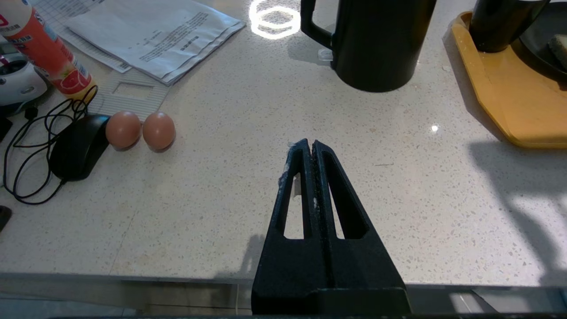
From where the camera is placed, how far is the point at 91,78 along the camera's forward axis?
0.48 m

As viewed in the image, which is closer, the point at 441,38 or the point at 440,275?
the point at 440,275

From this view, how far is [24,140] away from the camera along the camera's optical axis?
45.6 cm

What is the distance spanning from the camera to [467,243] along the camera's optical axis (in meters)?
0.33

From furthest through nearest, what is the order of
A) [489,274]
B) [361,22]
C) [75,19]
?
[75,19] > [361,22] > [489,274]

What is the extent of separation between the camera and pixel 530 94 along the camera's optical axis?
0.43 m

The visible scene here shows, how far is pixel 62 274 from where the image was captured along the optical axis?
34.2cm

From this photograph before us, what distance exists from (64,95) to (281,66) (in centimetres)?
37.1

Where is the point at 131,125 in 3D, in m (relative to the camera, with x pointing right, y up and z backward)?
(-0.223, 0.050, -0.418)

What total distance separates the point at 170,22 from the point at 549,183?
701mm

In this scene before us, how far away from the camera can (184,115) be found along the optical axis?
18.09 inches

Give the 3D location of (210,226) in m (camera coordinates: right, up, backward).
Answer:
(-0.093, -0.085, -0.360)

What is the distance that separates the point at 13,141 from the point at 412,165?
2.039 feet

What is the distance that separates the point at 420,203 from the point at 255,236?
0.21m

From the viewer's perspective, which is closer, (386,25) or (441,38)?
(386,25)

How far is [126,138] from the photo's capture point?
41.2 centimetres

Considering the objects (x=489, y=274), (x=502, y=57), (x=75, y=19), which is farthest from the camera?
(x=75, y=19)

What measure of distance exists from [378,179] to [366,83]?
0.534ft

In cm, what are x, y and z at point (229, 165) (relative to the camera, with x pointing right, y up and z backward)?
(-7.6, -0.9, -40.5)

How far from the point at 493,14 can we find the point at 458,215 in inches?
12.53

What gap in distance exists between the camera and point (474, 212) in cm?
34.6

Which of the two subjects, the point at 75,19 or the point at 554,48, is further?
the point at 75,19

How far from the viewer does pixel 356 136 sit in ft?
1.37
